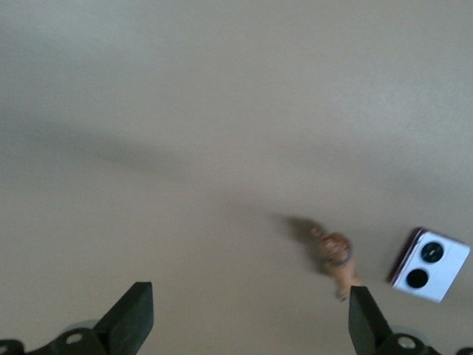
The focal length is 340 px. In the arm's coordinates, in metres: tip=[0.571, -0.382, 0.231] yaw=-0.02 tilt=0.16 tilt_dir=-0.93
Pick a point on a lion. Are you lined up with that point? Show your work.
Lion: pixel (335, 257)
Going straight down, the gripper lands at: (243, 191)
Gap right in the image ~ 0.092 m
Gap up in the image ~ -0.060 m
Image right, in the arm's axes = (cos(yaw), sin(yaw)) = (cos(-0.02), sin(-0.02)) = (1.000, -0.020)
Image up, in the arm's axes = (-sin(yaw), cos(yaw)) = (0.020, 1.000)
Move = gap right * image right + gap up * image up = 0.092 * (1.000, -0.020) + (-0.060) * (0.020, 1.000) = (0.091, -0.062) m
Target = tip + move = (0.571, -0.382) + (0.091, -0.062) = (0.662, -0.444) m
Distance to move = sqrt(0.091**2 + (-0.062)**2) = 0.110 m
Lined up (within 0.02 m)? 0.110 >= 0.02, so no
